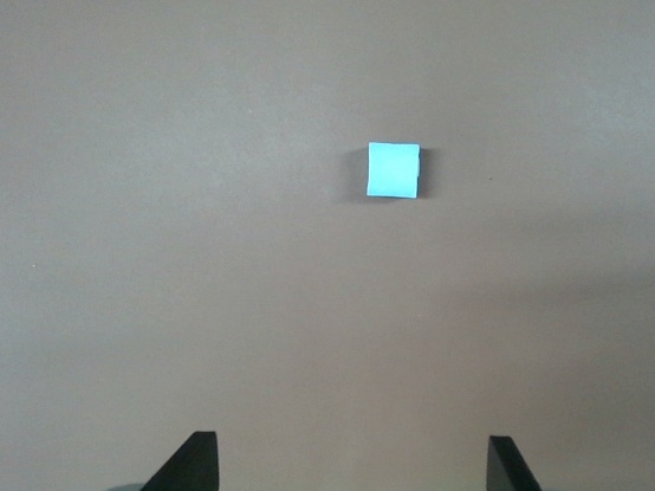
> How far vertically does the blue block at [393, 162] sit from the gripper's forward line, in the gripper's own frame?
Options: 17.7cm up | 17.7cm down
17.7cm up
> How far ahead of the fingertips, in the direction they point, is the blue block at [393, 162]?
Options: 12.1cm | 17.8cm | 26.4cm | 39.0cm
39.0cm
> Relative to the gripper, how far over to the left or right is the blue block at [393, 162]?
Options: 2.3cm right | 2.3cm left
2.3cm right
